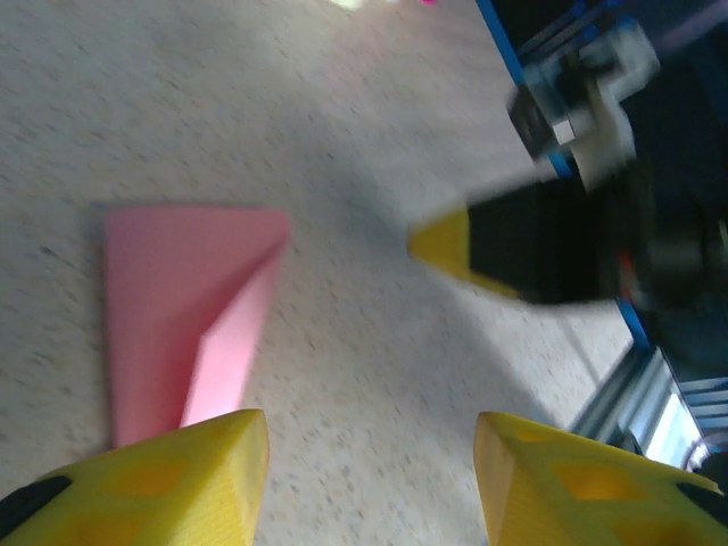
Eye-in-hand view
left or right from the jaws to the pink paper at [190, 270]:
Left.
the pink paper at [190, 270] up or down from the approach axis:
Down.
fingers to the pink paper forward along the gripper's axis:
13.5 cm.
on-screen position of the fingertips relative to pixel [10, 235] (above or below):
Below.
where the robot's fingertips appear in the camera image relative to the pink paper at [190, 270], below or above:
Below.
